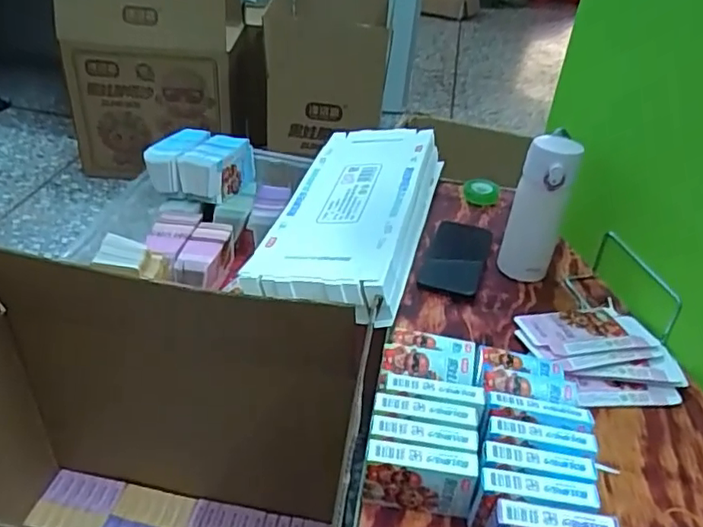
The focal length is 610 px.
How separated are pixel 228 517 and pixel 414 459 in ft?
2.258

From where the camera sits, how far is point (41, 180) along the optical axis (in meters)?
2.180

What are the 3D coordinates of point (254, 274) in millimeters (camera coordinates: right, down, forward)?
(-121, 13, 764)

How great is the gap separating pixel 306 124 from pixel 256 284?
1108mm

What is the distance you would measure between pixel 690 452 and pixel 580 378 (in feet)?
0.403

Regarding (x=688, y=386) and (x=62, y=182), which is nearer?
(x=688, y=386)

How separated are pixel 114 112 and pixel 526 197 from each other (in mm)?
1652

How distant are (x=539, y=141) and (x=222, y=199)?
544mm

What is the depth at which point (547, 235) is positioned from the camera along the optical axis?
0.778m

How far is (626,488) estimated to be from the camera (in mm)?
572

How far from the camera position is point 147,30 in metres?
1.883

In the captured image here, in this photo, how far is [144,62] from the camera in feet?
6.295

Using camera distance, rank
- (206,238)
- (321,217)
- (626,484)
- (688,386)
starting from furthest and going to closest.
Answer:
(206,238), (321,217), (688,386), (626,484)

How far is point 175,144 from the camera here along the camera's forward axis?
1025 millimetres

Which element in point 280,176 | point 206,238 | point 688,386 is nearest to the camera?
point 688,386

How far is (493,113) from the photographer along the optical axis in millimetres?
2708

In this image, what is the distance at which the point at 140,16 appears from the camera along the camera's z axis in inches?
74.94

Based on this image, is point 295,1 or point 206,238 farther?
point 295,1

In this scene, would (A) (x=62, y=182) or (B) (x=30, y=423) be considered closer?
(B) (x=30, y=423)

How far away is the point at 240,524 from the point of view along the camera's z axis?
1.061 meters

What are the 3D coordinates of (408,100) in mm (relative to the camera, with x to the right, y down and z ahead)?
(251, -714, 2668)

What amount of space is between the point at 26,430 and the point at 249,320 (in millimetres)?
592

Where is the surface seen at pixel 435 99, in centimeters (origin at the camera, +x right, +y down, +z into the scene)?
(36.8, -71.8, 267.3)
